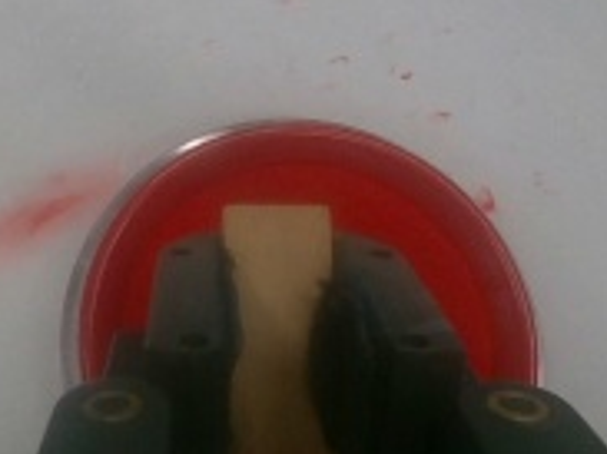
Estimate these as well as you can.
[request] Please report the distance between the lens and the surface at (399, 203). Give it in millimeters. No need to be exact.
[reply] 132 mm
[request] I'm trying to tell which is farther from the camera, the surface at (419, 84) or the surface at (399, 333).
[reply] the surface at (419, 84)
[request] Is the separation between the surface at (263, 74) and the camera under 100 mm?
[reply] nope
